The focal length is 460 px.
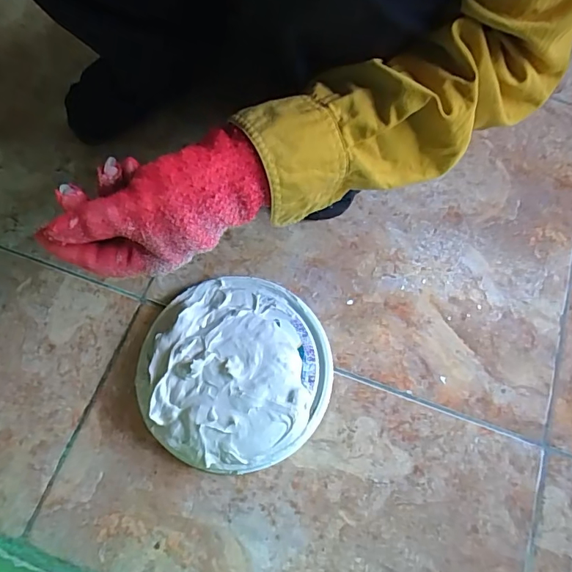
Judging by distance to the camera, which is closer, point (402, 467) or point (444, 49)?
point (444, 49)

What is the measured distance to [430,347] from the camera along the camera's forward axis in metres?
0.45

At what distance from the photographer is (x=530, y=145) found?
53.7cm

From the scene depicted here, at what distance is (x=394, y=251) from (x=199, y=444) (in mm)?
269

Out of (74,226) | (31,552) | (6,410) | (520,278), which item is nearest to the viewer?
(74,226)

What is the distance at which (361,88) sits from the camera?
0.30 metres

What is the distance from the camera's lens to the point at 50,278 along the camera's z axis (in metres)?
0.47

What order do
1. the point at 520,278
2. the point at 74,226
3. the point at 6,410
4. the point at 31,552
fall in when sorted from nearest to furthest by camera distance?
1. the point at 74,226
2. the point at 31,552
3. the point at 6,410
4. the point at 520,278

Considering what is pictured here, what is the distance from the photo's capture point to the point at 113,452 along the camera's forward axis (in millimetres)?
411

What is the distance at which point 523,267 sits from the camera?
1.583ft

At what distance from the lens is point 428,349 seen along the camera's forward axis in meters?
0.45

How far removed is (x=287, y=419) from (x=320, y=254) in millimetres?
172

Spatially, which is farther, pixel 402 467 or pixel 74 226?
pixel 402 467

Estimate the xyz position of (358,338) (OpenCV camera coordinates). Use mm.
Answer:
(70, 51, 452)

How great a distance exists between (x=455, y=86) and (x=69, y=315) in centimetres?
38.8

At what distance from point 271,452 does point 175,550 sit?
11.1 centimetres

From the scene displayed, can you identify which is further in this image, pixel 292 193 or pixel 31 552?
pixel 31 552

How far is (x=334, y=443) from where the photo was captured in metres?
0.42

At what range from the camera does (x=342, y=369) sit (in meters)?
0.44

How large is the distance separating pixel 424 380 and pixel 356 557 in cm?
16.3

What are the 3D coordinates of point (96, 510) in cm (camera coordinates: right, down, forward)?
(-16.1, 19.1, 39.5)

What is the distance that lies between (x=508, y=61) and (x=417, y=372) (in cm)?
27.0

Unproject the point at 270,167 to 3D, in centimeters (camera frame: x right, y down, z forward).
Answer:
(-0.9, -7.1, 27.6)
